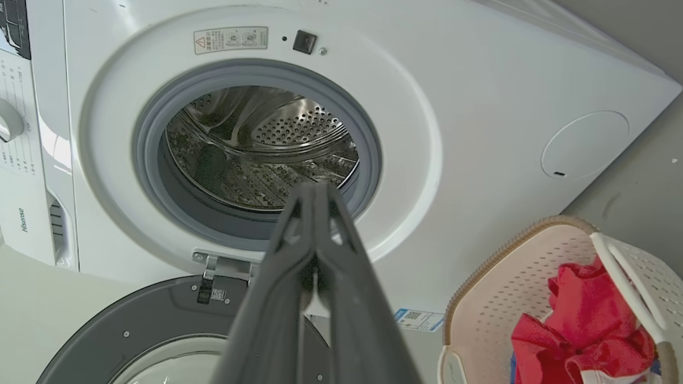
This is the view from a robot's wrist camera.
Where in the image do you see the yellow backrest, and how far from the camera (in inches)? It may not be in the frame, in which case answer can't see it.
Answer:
can't see it
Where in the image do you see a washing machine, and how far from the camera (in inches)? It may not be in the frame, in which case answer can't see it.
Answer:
column 478, row 99, 18 inches
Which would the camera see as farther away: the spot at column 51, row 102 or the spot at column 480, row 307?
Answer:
the spot at column 480, row 307
